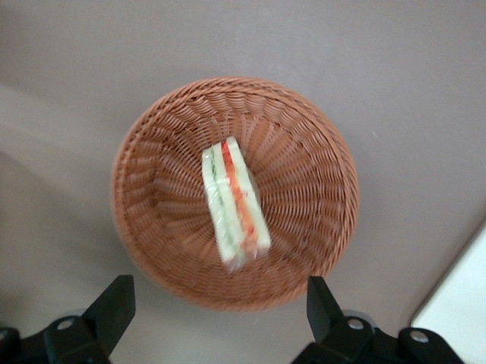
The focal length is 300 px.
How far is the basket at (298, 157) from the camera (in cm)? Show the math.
Real span ~ 28.9 cm
Edges: (112, 194), (358, 194)
Span in pixels = 358 - 112 = 246 px
Depth = focal length * real span / span in pixels = 300 * 28.9 / 246 = 35.2 cm
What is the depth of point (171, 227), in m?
0.405
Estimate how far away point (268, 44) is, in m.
0.347
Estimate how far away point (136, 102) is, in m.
0.377
